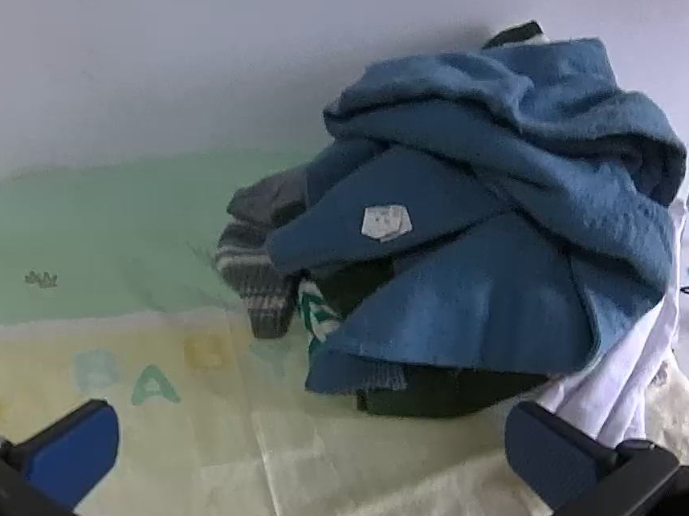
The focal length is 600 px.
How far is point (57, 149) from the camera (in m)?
0.57
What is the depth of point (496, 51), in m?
0.47
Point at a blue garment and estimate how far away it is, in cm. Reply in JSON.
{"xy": [533, 176], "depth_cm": 36.1}
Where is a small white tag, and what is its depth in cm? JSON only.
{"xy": [386, 223], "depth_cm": 39.6}
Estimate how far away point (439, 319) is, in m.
0.38
